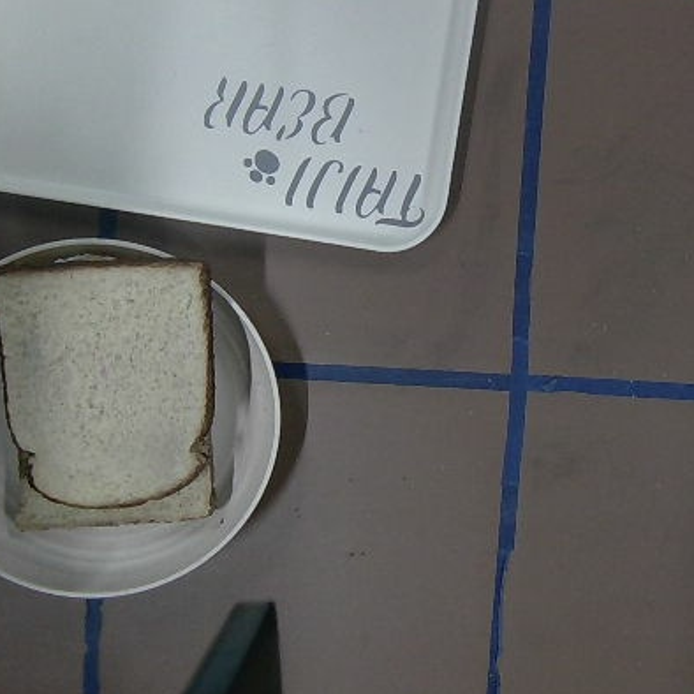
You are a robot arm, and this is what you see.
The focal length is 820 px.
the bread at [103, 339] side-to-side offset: 20.1 centimetres to the left
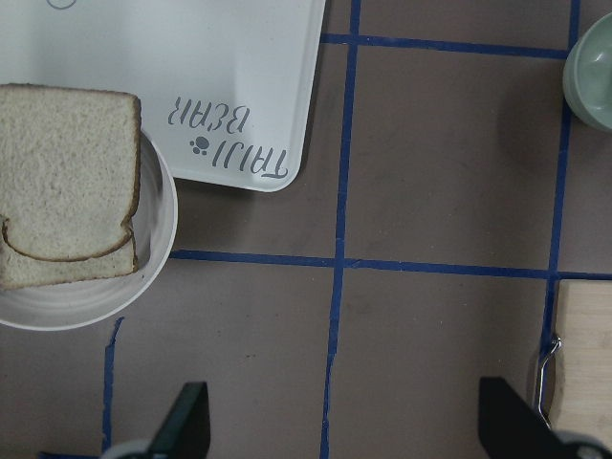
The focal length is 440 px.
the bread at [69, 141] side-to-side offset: 17.9 centimetres to the left
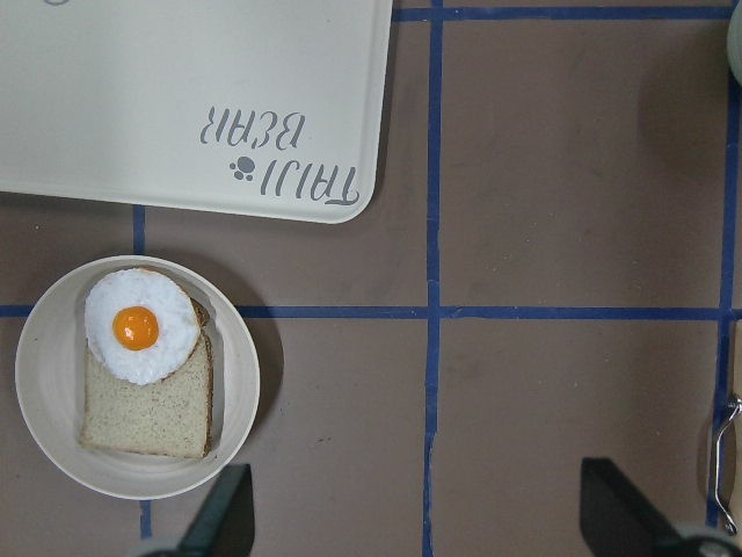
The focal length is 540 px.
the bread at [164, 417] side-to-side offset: 18.5 centimetres to the left
